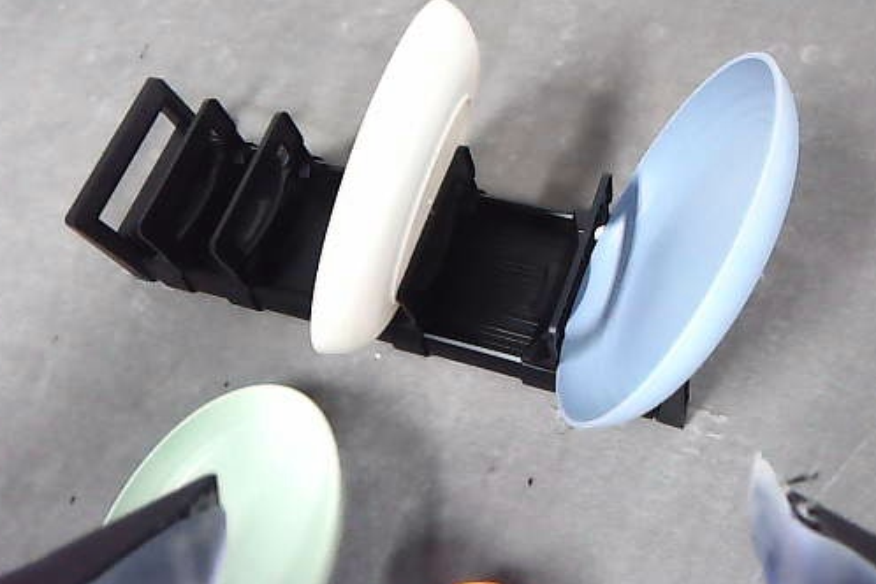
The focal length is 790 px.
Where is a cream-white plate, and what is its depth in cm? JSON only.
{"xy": [396, 171], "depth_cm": 32.8}
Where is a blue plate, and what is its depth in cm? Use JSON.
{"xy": [683, 241], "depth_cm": 41.0}
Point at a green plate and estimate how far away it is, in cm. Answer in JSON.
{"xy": [243, 532], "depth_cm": 48.0}
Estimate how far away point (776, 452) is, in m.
0.440
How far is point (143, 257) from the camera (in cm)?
54.5
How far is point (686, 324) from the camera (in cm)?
30.9
